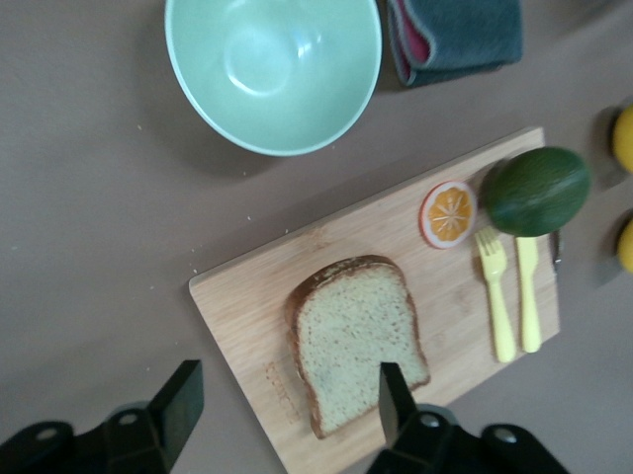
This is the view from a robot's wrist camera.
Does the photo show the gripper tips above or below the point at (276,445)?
above
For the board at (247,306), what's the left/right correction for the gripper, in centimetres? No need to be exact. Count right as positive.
-4
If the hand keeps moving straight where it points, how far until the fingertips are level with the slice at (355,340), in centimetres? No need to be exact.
15
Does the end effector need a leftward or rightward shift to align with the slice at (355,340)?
right
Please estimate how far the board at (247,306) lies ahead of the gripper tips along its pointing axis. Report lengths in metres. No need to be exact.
0.12
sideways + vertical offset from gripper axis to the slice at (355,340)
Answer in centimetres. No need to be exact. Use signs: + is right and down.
[4, 4]
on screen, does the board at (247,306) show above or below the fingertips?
above
